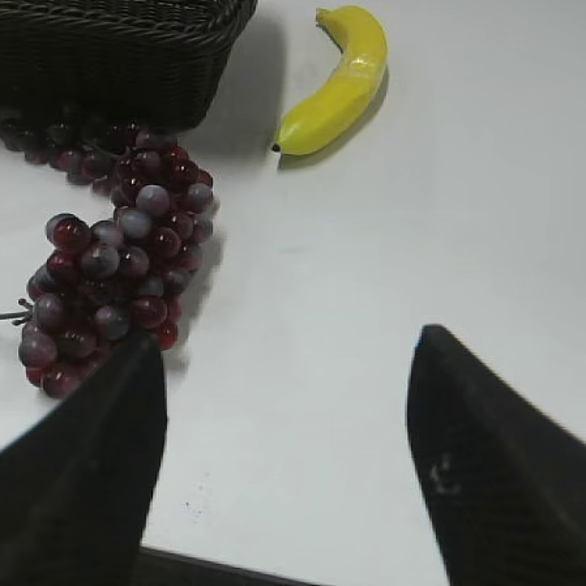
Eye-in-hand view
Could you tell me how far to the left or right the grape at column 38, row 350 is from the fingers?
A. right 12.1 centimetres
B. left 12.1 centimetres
B
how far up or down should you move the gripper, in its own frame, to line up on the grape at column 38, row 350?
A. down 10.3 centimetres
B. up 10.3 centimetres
A
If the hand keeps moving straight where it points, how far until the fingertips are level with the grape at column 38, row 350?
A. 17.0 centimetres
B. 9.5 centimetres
A
